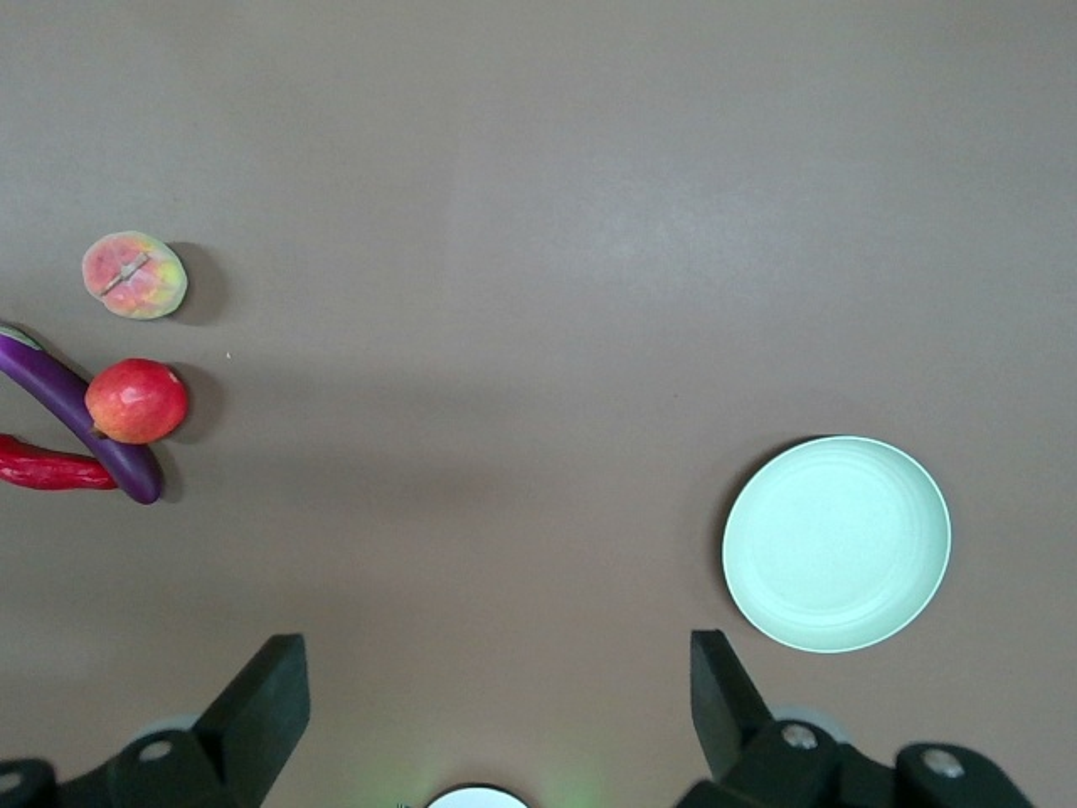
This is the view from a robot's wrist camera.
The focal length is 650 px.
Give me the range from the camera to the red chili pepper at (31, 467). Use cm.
The depth is 60.8 cm.

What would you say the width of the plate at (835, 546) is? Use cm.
About 22.7 cm, judging by the image.

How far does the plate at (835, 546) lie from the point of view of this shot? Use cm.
66.0 cm.

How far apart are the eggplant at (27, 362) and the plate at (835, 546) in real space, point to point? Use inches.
Around 31.4 in, point to point.

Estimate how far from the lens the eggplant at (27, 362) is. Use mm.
The eggplant at (27, 362) sits about 597 mm away.

